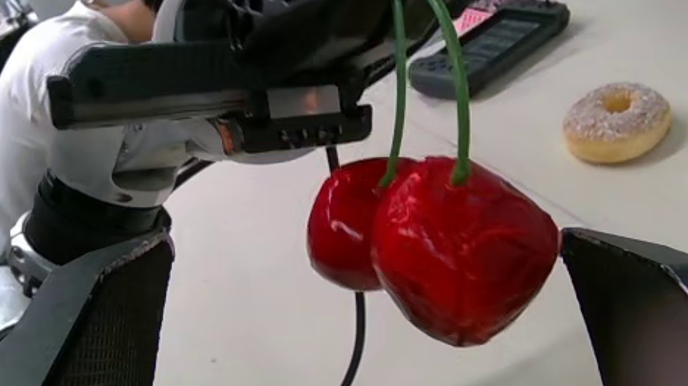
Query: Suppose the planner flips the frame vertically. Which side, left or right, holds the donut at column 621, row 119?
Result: Right
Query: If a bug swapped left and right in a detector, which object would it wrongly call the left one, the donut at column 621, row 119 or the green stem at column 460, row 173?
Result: The donut
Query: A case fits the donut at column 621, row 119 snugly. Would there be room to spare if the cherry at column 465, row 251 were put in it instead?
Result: Yes
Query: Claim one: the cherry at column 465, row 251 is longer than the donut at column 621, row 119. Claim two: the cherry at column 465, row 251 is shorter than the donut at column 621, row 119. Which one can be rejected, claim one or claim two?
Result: Claim one
